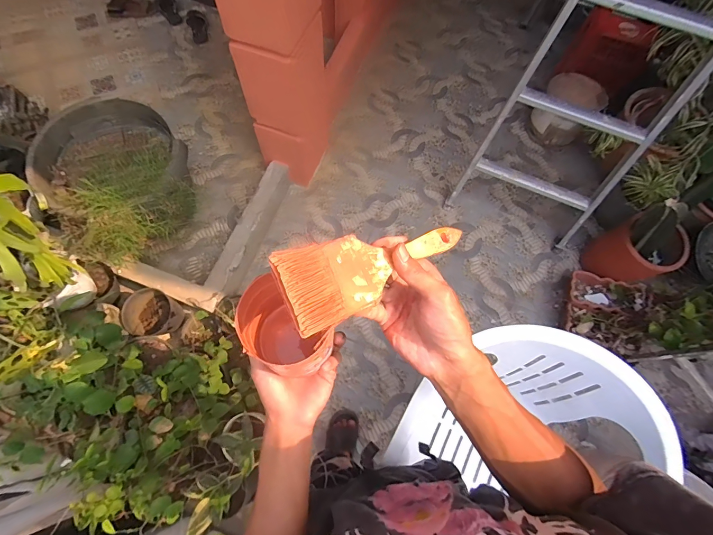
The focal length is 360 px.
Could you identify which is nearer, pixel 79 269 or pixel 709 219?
pixel 79 269

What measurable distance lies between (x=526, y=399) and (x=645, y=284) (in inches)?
34.79

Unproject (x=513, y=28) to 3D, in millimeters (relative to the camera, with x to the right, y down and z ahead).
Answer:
(933, -1416, 2123)

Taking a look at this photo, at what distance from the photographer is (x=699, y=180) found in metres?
1.317

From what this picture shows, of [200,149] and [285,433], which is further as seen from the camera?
[200,149]

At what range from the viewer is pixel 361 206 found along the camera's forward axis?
1628 mm

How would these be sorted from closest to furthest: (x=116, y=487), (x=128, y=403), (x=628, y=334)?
(x=116, y=487) → (x=128, y=403) → (x=628, y=334)

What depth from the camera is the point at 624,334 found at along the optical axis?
1310 millimetres

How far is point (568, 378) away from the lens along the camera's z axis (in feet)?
2.777

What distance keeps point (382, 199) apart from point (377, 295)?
1.393m

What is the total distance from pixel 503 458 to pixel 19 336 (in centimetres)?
114.1

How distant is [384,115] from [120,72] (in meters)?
1.385

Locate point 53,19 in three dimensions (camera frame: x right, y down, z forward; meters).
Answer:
(-1.643, -1.342, 1.939)

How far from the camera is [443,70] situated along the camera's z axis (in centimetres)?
193.8

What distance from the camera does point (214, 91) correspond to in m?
1.816

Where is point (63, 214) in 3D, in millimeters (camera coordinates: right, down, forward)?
(-920, -167, 1123)

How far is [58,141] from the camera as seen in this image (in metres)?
1.270

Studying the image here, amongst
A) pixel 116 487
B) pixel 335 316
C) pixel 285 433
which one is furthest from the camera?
pixel 116 487

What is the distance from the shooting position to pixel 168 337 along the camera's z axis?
1.454 metres

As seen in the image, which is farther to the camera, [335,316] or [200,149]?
[200,149]

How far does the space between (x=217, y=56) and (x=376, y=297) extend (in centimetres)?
208.8

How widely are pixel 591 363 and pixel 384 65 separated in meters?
1.679

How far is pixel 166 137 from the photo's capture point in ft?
4.311
